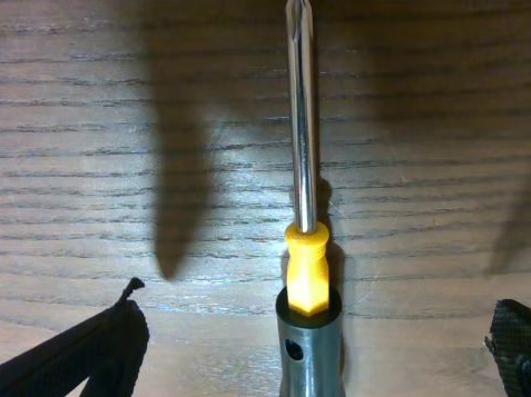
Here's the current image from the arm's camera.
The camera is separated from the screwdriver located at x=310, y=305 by 9 centimetres.
